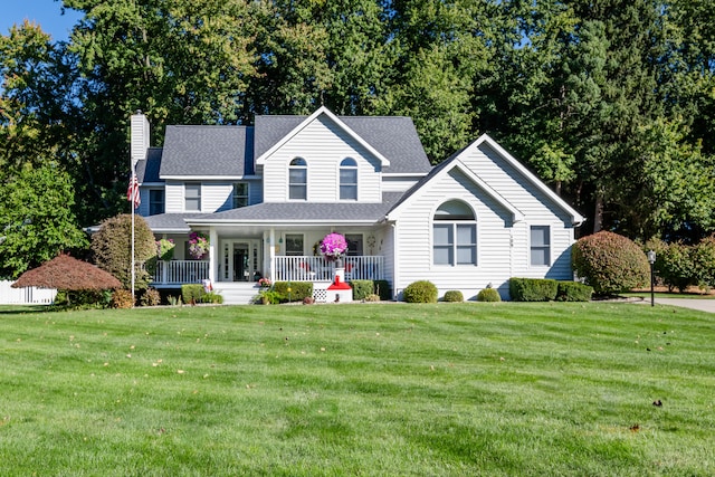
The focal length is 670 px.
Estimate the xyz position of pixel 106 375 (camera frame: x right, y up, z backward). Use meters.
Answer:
(-3.30, -1.81, -8.85)

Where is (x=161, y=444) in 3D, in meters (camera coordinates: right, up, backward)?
(-1.62, -1.70, -5.56)

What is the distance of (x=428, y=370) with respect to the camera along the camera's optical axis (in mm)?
9266

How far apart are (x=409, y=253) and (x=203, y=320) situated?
9.09 m

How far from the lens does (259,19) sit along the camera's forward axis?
3969 cm

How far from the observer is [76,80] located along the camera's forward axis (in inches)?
1559

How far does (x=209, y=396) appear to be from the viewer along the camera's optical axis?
7500 mm

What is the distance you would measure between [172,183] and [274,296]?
9633 millimetres

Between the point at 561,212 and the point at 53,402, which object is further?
the point at 561,212

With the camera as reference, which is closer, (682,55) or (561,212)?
(561,212)

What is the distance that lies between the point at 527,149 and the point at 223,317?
2492 centimetres

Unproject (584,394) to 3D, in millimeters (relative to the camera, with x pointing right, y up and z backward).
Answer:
(2537, -1745, -7512)

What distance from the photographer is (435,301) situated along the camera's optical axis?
888 inches

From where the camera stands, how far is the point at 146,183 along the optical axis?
103ft

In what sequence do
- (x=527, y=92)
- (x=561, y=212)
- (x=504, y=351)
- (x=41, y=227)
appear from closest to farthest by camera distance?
(x=504, y=351), (x=561, y=212), (x=41, y=227), (x=527, y=92)

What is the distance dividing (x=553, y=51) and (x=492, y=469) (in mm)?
38082

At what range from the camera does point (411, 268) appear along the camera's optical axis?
2350cm

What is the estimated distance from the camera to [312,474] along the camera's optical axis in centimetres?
485

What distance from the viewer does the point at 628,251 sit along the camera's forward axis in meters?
22.4

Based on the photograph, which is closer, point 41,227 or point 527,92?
point 41,227

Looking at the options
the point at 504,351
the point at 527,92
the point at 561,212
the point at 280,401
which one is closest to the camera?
the point at 280,401

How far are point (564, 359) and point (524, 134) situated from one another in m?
29.4

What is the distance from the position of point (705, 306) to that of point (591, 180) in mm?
18668
